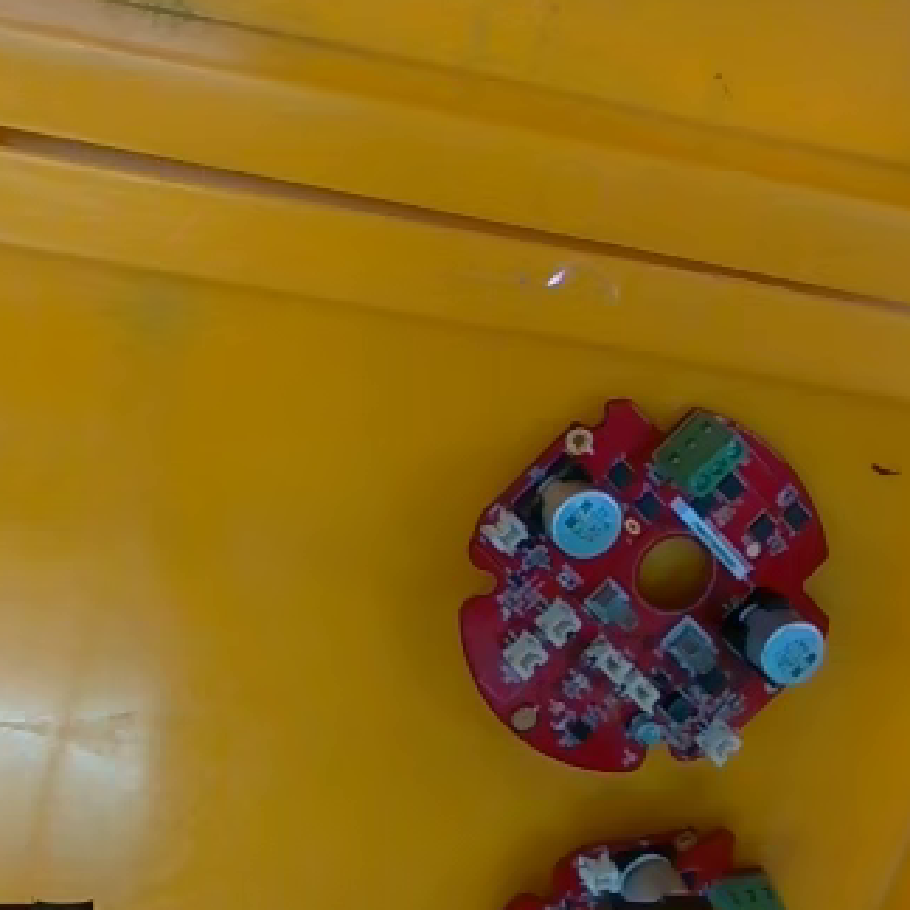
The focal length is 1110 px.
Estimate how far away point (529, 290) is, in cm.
17.9
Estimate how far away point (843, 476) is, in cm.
26.6
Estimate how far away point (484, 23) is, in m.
0.226
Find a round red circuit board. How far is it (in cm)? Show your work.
Location: (565, 638)
Edges: (512, 728), (782, 458)
Size in the image = sqrt((782 - 512)^2 + (728 - 458)^2) = 382 px
Actual size: about 9.1 cm
Distance = focal length * actual size / size in the image = 1110 * 9.1 / 382 = 26.4 cm
